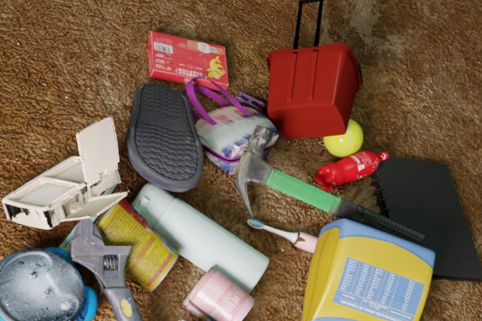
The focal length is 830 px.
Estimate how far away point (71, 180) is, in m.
1.026
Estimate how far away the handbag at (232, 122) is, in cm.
131.6
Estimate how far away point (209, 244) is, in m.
1.131
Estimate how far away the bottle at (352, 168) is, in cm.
135.9
